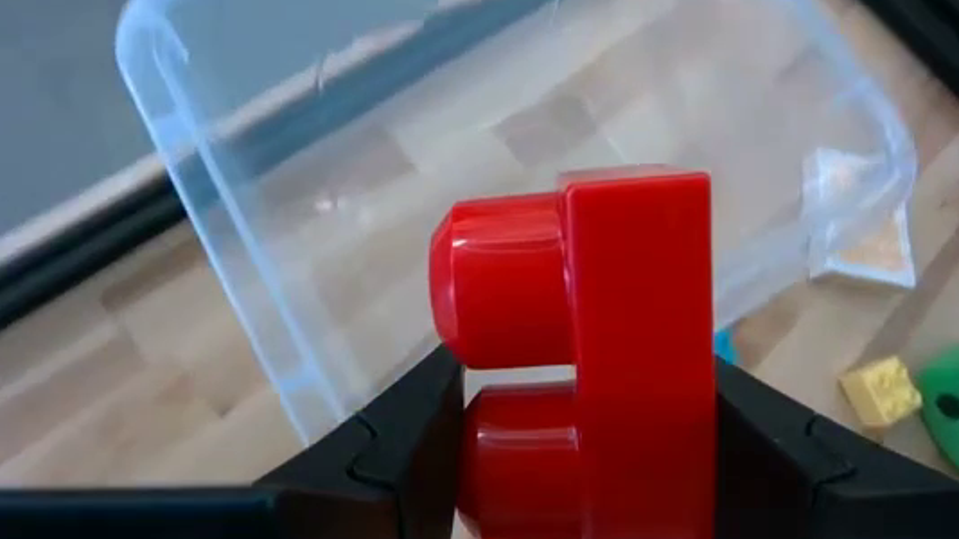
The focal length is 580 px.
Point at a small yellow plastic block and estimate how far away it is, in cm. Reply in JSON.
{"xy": [879, 388], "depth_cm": 34.6}
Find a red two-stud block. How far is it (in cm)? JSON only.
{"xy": [571, 282], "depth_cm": 7.6}
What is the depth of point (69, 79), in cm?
116.1
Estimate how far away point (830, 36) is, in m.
0.462
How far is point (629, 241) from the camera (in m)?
0.074
